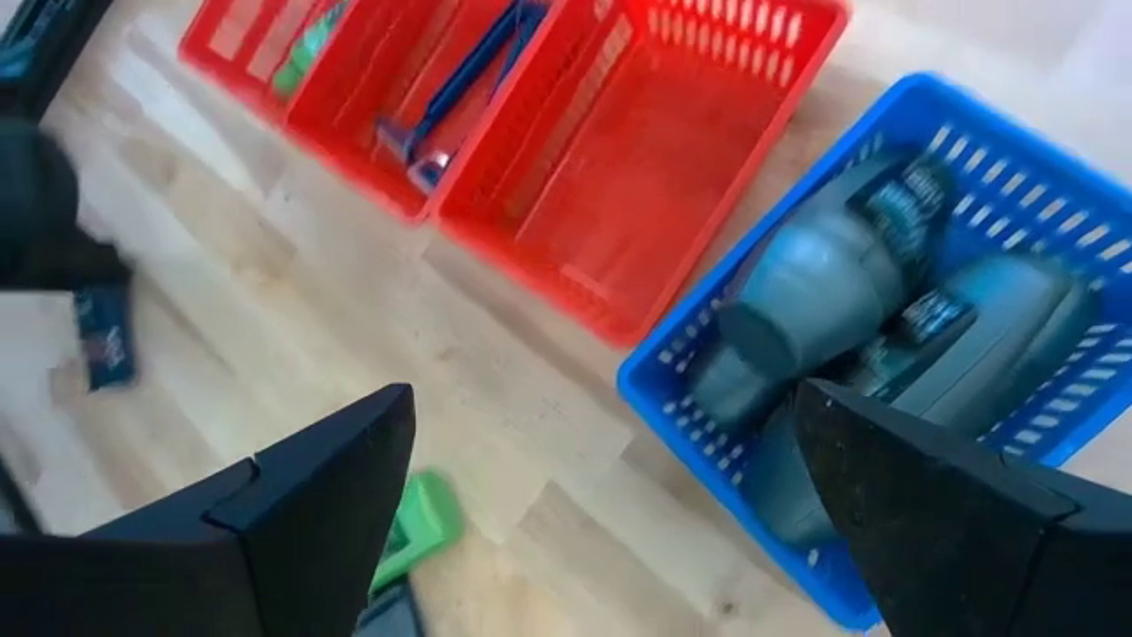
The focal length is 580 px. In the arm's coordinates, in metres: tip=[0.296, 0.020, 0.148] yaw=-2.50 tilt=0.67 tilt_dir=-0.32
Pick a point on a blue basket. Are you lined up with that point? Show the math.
Blue basket: at (1044, 206)
Where the gripper would land if lowered vertically: (719, 416)
Error right in the picture ≈ 0.109 m
Error up in the picture ≈ 0.069 m
Picture right, in the arm's axes = (cos(yaw), sin(yaw)) = (cos(-2.50), sin(-2.50)) = (-0.801, -0.598)
Picture up, in the arm's axes = (-sin(yaw), cos(yaw)) = (0.598, -0.801)
Move = error right × picture right + error up × picture up = 0.109 × (-0.801, -0.598) + 0.069 × (0.598, -0.801) = (-0.046, -0.120) m
New position = tip + move = (0.296, 0.020) + (-0.046, -0.120) = (0.250, -0.100) m
Distance to move = √((-0.046)² + (-0.120)²) = 0.129 m
Lined up (within 0.02 m)? 0.129 ≥ 0.02, so no
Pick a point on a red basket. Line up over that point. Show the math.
Red basket: at (598, 176)
Where the gripper would land if lowered vertically: (719, 416)
Error right in the picture ≈ -0.060 m
Error up in the picture ≈ 0.120 m
Picture right, in the arm's axes = (cos(yaw), sin(yaw)) = (cos(-2.50), sin(-2.50)) = (-0.801, -0.598)
Picture up, in the arm's axes = (-sin(yaw), cos(yaw)) = (0.598, -0.801)
Move = error right × picture right + error up × picture up = -0.060 × (-0.801, -0.598) + 0.120 × (0.598, -0.801) = (0.120, -0.060) m
New position = tip + move = (0.296, 0.020) + (0.120, -0.060) = (0.416, -0.040) m
Distance to move = √(0.120² + (-0.060)²) = 0.134 m
Lined up before moving (within 0.02 m)? 0.134 ≥ 0.02, so no
